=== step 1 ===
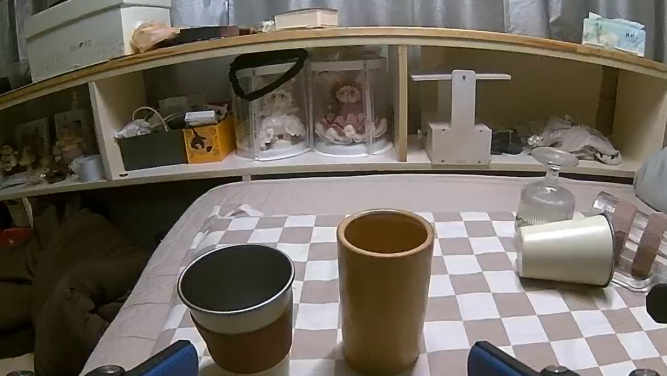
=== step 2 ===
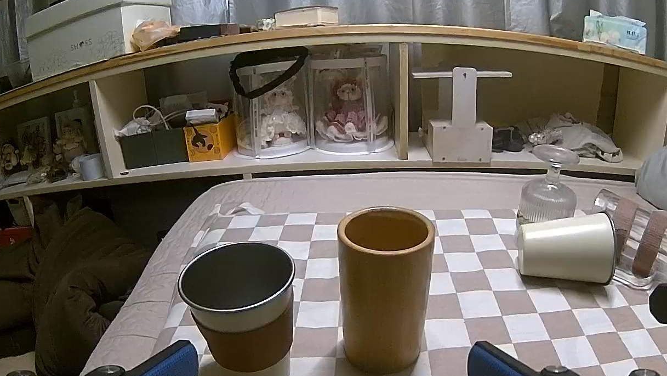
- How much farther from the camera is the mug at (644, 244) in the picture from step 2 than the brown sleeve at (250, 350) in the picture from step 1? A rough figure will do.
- 100 mm.
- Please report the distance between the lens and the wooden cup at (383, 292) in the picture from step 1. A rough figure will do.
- About 286 mm.
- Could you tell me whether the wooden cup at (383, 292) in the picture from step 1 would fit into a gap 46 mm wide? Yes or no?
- No.
